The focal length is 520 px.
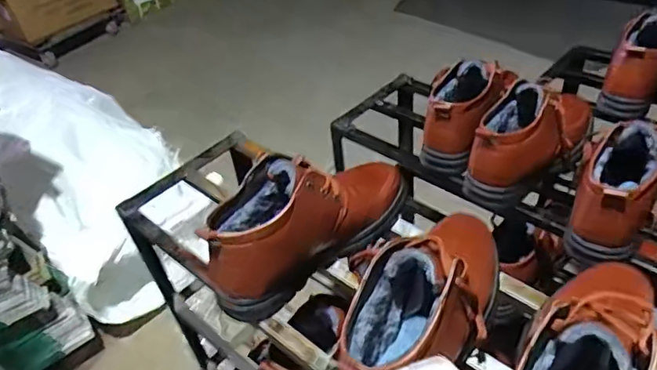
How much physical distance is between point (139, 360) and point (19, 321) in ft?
1.337

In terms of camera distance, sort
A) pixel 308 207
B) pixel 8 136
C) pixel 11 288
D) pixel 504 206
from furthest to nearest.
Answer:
pixel 8 136 > pixel 11 288 > pixel 504 206 > pixel 308 207

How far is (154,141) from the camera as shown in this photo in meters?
2.385

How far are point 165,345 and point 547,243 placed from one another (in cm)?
142.3

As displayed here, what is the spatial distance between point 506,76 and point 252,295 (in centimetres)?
55.0

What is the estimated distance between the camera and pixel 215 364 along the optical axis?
3.673 feet

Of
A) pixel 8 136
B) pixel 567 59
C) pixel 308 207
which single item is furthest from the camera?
pixel 8 136

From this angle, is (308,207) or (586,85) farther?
(586,85)

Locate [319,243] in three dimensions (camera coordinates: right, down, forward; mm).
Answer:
(-11, 70, 628)

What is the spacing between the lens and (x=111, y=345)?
1.923 meters

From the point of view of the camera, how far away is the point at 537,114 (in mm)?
754

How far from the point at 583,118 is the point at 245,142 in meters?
0.560

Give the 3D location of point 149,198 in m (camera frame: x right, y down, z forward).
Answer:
(-0.281, 0.022, 0.816)

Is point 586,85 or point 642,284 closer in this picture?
point 642,284

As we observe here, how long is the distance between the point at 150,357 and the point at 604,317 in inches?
66.55

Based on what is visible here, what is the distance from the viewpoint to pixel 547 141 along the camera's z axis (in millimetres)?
783

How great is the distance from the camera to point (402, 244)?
1.637 feet

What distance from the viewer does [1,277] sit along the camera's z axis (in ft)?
4.855

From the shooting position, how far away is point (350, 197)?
636 millimetres

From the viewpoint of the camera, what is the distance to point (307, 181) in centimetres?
57.9

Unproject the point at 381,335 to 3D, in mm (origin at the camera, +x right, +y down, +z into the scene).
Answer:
(52, 148, 514)

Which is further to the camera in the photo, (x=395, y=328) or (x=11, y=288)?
(x=11, y=288)

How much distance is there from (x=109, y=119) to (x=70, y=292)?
33.10 inches
